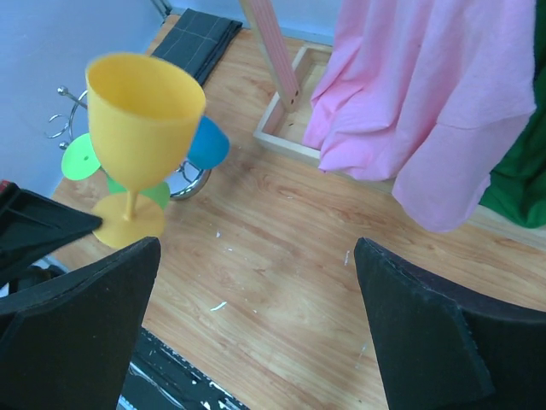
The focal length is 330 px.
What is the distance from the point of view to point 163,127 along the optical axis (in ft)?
0.737

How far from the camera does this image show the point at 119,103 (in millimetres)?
262

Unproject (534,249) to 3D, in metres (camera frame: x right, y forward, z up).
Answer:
(0.400, 0.497, -0.071)

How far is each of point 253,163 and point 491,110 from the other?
1.659ft

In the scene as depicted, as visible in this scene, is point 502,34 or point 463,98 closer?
point 502,34

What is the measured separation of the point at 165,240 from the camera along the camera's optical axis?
69.4cm

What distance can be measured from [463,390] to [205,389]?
23.46 inches

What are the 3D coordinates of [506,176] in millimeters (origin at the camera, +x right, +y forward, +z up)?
(369, 514, 41)

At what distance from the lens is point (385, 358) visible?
0.114 metres

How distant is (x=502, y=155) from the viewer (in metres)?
0.297

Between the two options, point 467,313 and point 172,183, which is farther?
point 172,183

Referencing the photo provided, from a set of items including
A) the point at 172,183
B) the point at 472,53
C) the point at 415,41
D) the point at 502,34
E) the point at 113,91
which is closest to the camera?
the point at 502,34

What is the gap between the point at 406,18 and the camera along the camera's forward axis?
0.311 m

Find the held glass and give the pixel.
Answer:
(143, 120)

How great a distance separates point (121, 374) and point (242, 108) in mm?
690

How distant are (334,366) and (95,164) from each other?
0.471 meters

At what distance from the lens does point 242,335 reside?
1.914ft

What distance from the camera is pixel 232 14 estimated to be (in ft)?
2.774
